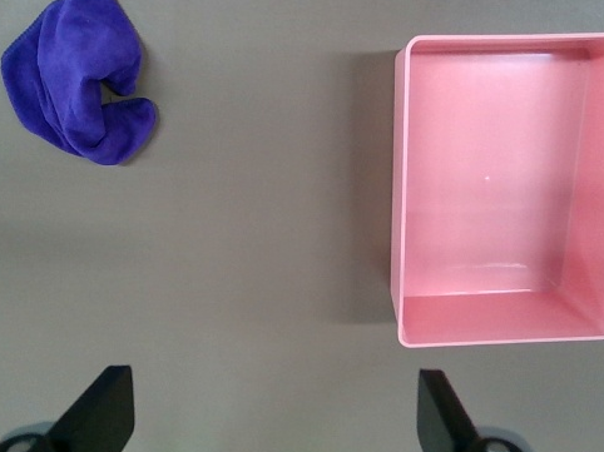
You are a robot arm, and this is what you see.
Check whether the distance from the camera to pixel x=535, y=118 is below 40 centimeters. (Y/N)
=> N
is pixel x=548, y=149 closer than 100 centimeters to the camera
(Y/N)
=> Y
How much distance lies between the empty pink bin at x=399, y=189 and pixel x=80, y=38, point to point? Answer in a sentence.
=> The distance of the empty pink bin at x=399, y=189 from pixel x=80, y=38 is about 35.7 centimeters.
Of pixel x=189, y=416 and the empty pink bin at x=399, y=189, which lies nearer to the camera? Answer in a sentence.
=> Of pixel x=189, y=416 and the empty pink bin at x=399, y=189, the one in front from the camera's view is the empty pink bin at x=399, y=189.
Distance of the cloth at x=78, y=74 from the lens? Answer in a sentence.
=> Along the camera's viewing axis, the cloth at x=78, y=74 is 46.0 centimeters out.
